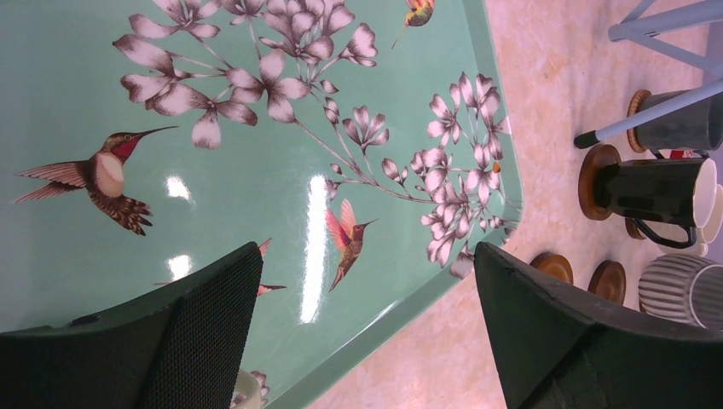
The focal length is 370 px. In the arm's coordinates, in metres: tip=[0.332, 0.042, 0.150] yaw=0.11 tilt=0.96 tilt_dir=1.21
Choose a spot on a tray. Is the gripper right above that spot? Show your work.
Tray: at (312, 148)
Going straight down, the gripper lands at: (267, 224)
Offset right in the picture ≈ 0.034 m
Offset up in the picture ≈ 0.054 m
Picture right, in the arm's axes = (cos(yaw), sin(yaw)) = (cos(0.11), sin(0.11)) = (0.994, 0.110)
Picture up, in the arm's axes = (-sin(yaw), cos(yaw)) = (-0.110, 0.994)
Move = offset right · picture right + offset up · picture up = 0.034 · (0.994, 0.110) + 0.054 · (-0.110, 0.994) = (0.028, 0.057) m
Goal = tip + move = (0.332, 0.042) + (0.028, 0.057) = (0.360, 0.099) m
Distance to move = √(0.028² + 0.057²) = 0.064 m
Lined up (within 0.02 m)? 0.064 ≥ 0.02, so no
